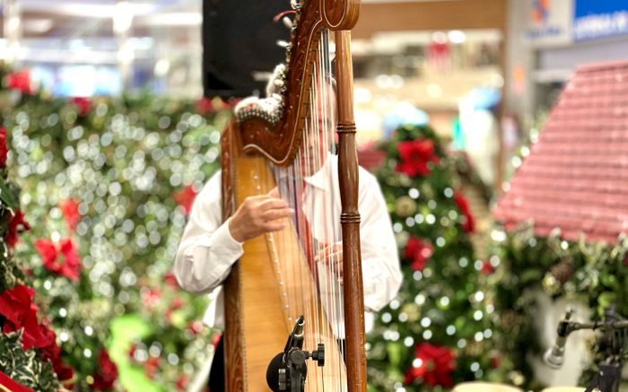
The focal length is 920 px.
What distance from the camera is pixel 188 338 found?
5.44 meters

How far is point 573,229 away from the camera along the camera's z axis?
3.98 metres

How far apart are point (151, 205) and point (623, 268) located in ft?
12.3

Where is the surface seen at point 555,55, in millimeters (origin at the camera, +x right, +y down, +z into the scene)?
(2208, -1286, 8398)

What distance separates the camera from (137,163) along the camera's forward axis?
257 inches

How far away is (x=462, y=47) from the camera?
10672 mm

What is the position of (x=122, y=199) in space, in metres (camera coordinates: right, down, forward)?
(-1.36, 0.03, 6.54)

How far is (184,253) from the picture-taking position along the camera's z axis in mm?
2641

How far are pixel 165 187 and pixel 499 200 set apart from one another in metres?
2.67

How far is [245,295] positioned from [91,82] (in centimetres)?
699

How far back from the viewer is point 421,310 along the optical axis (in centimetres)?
441

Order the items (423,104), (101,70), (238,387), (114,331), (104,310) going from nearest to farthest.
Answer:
(238,387) < (104,310) < (114,331) < (101,70) < (423,104)

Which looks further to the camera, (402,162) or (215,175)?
(402,162)

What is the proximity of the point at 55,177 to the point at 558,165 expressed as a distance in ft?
12.0

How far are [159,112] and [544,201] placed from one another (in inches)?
127

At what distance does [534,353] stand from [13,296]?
268 cm

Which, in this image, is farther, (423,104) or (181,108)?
(423,104)

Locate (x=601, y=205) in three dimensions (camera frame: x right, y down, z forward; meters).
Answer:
(1.22, 0.04, 3.90)

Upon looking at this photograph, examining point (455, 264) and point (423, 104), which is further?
point (423, 104)

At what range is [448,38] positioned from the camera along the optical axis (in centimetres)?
1038

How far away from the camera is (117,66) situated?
9383 mm

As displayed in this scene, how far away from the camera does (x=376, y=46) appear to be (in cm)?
1058

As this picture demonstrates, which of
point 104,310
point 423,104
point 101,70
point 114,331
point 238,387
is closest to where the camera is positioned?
point 238,387
